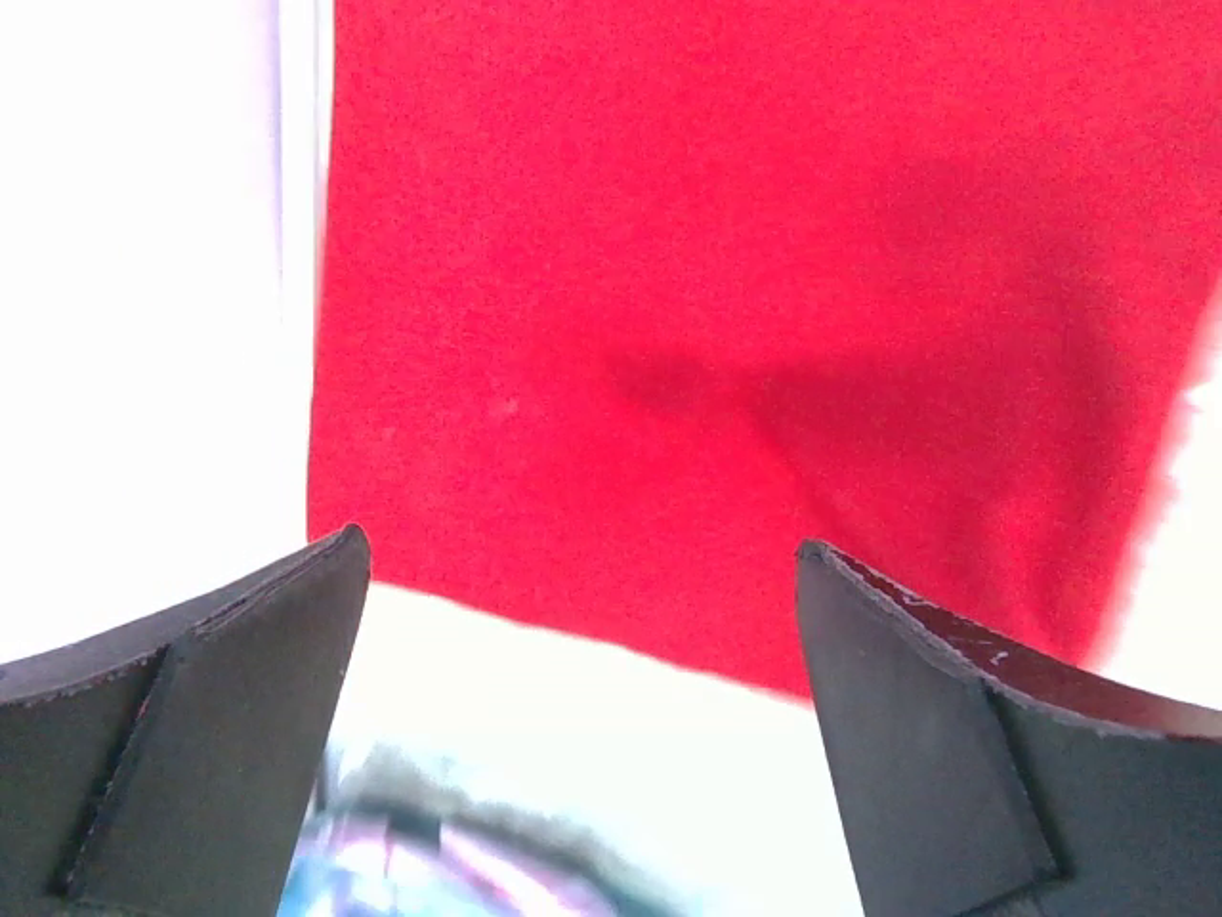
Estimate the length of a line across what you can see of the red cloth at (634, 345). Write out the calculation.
True span ≈ 27.1 cm
Edges: (319, 345), (1190, 345)
Span in the image = 1190 − 319 = 871 px
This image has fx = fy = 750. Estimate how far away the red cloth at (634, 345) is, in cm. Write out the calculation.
Depth = focal length × true span / span in the image = 750 × 27.1 / 871 = 23.3 cm
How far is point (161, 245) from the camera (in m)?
0.277
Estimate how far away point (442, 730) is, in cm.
29.9
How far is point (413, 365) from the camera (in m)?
0.261
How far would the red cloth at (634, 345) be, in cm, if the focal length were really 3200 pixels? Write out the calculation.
Depth = focal length × true span / span in the image = 3200 × 27.1 / 871 = 99.6 cm
